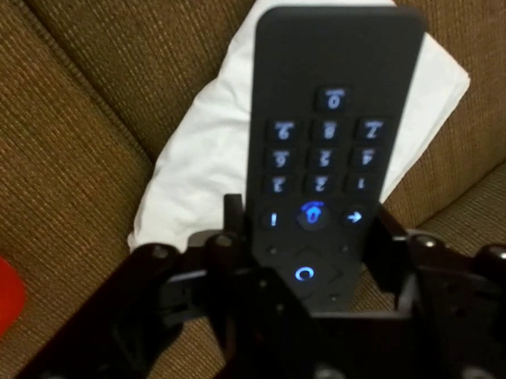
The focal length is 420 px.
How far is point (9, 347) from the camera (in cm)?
30.5
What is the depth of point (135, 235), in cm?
28.7
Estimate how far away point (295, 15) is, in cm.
10.5
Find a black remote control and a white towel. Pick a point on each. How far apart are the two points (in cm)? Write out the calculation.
Black remote control: at (335, 58), depth ≈ 11.1 cm
White towel: at (199, 174), depth ≈ 28.3 cm
Gap in the image plane ≈ 5.5 cm
Depth gap = 28.3 − 11.1 = 17.2 cm
Total distance = √(gap in the image plane² + depth gap²) = √(5.5² + 17.2²) = 18.1 cm
